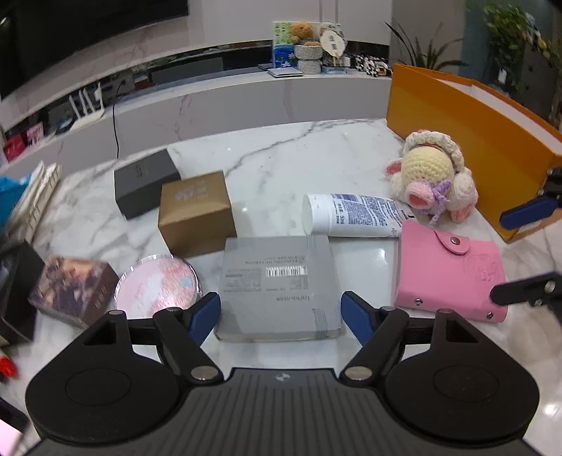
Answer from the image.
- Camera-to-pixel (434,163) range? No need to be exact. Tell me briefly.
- The depth of pixel (434,163) is 19 cm.
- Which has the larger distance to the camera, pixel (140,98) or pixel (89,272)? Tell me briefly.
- Of pixel (140,98) and pixel (89,272), the more distant from the viewpoint is pixel (140,98).
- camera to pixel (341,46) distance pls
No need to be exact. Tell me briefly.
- Relative to the camera, pixel (341,46) sits at a depth of 115 cm.
